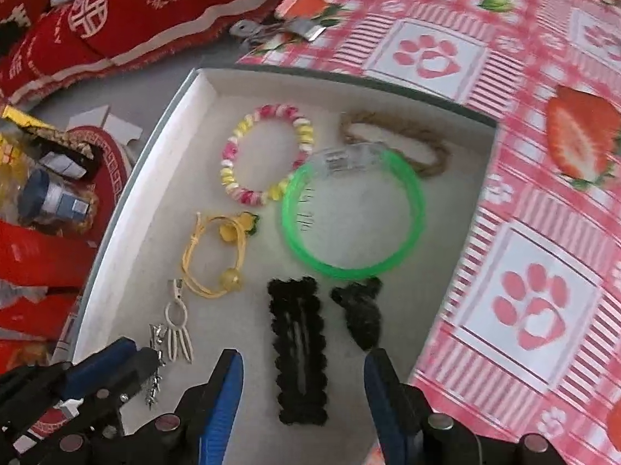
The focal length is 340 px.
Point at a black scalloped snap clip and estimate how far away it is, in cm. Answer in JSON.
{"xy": [297, 321], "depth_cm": 17.9}
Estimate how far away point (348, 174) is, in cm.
18.6
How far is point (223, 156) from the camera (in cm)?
20.8
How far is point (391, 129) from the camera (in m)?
0.181
